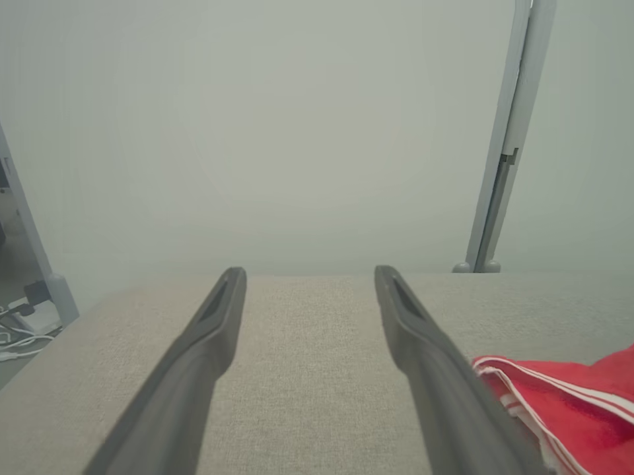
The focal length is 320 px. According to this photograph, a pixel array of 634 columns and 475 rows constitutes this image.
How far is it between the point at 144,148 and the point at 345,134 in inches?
15.33

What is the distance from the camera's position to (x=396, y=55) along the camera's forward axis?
0.592 m

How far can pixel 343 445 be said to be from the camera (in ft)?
0.701

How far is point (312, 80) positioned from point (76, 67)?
1.376 ft

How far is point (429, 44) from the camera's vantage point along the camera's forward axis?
58.8 centimetres

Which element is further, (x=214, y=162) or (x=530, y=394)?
(x=214, y=162)

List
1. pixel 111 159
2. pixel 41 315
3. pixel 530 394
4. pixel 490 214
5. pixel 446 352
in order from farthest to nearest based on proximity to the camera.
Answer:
pixel 41 315
pixel 490 214
pixel 111 159
pixel 530 394
pixel 446 352

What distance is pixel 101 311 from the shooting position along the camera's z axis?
39.2 cm

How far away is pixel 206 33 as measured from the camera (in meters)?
0.561

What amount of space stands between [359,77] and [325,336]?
1.610ft

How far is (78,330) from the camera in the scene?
0.356 meters

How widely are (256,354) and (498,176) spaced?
649 mm

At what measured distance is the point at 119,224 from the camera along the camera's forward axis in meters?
0.675

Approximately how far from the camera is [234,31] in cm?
56.3

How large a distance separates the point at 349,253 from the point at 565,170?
497mm

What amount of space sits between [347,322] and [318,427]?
127 mm

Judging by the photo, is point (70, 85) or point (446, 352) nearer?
point (446, 352)

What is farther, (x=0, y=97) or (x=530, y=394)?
(x=0, y=97)

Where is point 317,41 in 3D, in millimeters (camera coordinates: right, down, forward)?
(1, -347, 577)

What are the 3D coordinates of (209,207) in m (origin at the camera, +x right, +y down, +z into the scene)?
(-0.225, -0.062, 0.675)

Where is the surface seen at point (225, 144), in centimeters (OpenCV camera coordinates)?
(-17.7, -18.0, 63.1)

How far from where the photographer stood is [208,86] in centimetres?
59.2

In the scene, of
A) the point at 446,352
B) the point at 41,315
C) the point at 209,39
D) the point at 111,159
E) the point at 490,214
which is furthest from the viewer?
the point at 41,315
